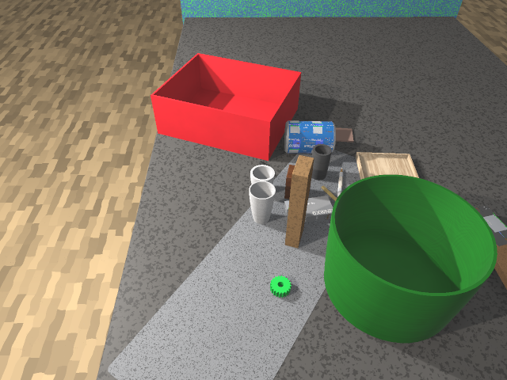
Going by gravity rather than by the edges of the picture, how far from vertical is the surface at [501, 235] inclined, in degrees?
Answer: about 90 deg
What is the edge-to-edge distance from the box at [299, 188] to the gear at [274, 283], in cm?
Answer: about 7 cm
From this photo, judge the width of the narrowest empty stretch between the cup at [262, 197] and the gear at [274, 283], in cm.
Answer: about 13 cm
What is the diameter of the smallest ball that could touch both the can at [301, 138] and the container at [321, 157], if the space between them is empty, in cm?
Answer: about 3 cm
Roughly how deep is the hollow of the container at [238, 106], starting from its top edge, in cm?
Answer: about 10 cm
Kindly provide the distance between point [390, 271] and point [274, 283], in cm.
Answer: about 20 cm
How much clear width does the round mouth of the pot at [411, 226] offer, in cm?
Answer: about 22 cm
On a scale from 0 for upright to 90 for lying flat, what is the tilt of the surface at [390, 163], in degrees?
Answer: about 90 deg
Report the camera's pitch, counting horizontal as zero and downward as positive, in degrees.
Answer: about 44 deg
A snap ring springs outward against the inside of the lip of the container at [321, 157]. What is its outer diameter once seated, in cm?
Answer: about 3 cm
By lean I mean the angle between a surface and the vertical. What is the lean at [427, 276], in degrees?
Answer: about 90 deg
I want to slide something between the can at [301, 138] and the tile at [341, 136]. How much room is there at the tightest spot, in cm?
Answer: about 2 cm
